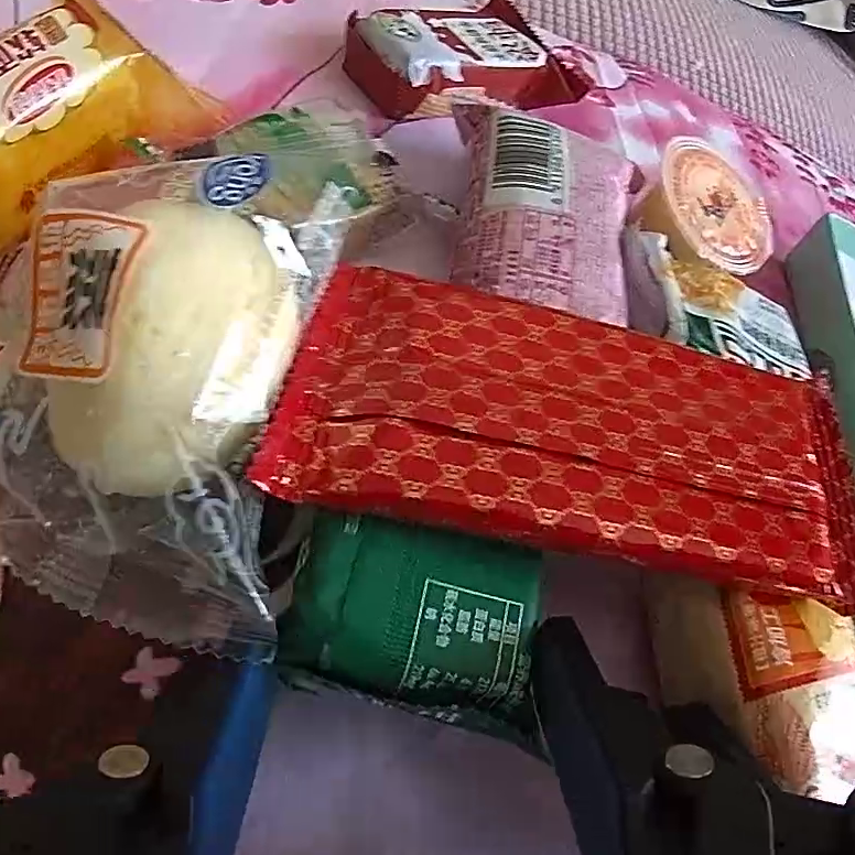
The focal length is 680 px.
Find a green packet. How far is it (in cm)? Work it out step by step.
Position in the image: (411, 617)
Edge pixels: (294, 586), (528, 642)
Apparent span = sqrt((528 - 294)^2 + (642 - 586)^2) = 241 px
Real span ≈ 4.1 cm
Distance = focal length * real span / apparent span = 680 * 4.1 / 241 = 11.6 cm
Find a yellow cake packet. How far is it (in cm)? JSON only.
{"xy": [17, 121], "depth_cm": 12.1}
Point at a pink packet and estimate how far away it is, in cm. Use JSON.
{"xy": [539, 220], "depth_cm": 15.3}
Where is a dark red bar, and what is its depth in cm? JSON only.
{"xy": [457, 51], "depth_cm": 20.2}
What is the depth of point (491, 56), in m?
0.206
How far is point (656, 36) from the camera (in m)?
0.314
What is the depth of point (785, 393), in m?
0.127
